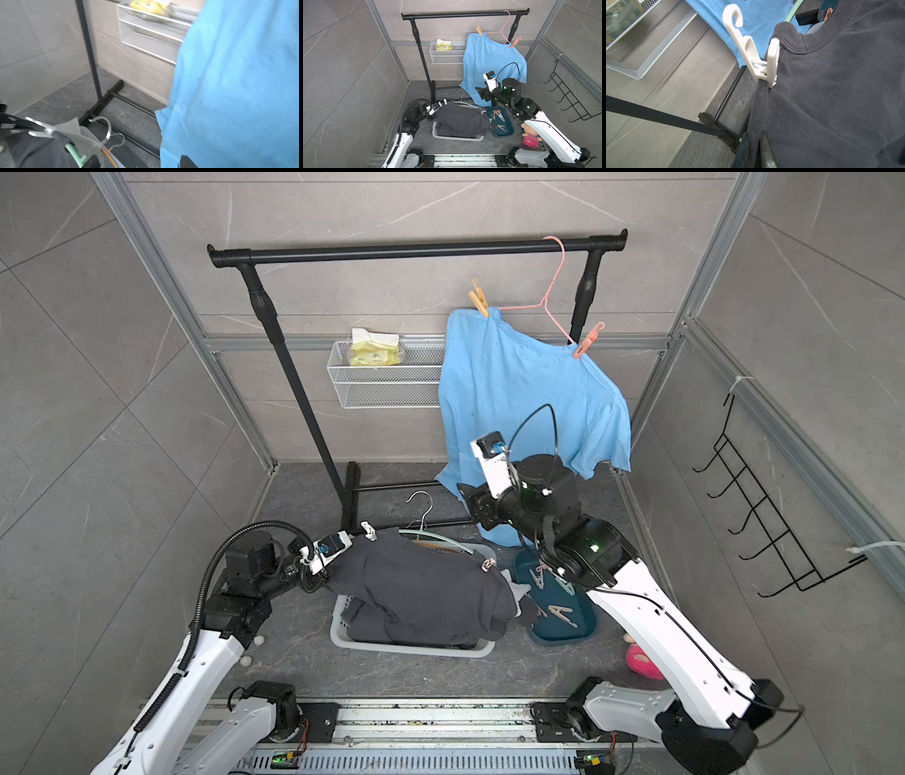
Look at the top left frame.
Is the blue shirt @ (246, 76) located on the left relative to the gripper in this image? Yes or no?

No

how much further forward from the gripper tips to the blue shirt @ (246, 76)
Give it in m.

0.179 m

